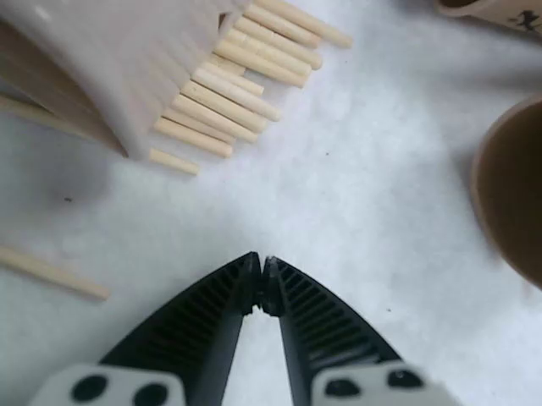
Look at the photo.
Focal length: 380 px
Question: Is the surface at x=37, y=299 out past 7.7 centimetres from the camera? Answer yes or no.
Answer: yes

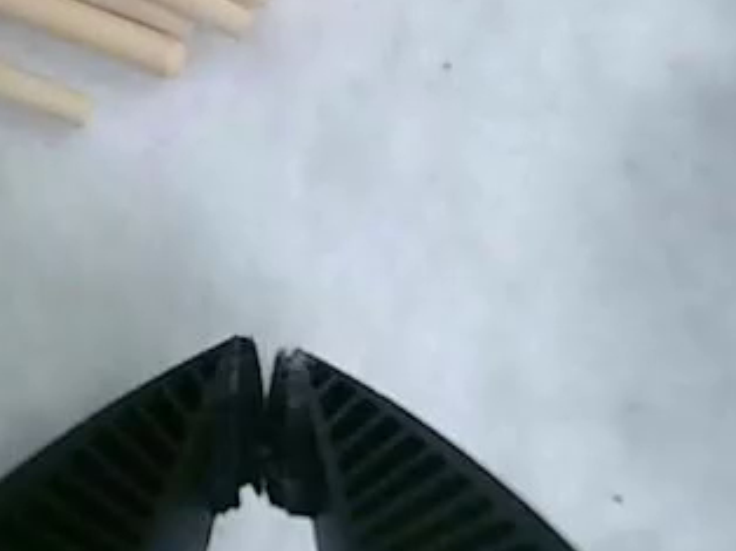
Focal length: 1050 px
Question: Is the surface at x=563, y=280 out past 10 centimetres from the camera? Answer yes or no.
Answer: yes

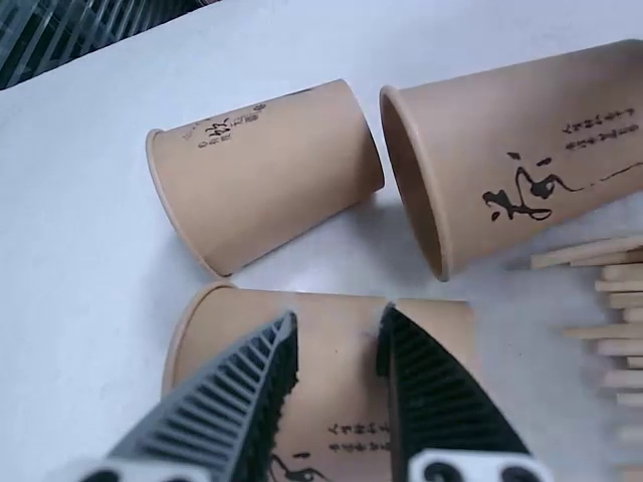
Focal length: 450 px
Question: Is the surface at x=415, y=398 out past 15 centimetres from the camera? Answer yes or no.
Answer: no

